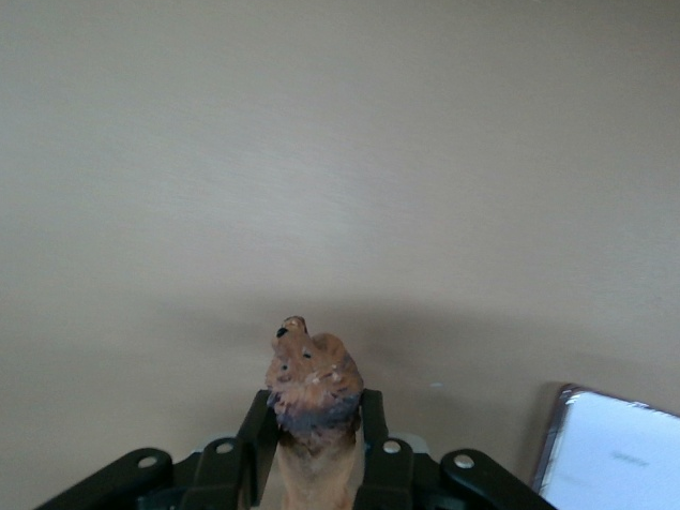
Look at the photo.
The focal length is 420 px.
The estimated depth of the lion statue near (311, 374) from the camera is 13.9 cm.
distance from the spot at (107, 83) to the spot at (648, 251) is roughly 32.0 cm
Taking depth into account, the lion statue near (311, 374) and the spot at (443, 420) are 12.9 cm apart.
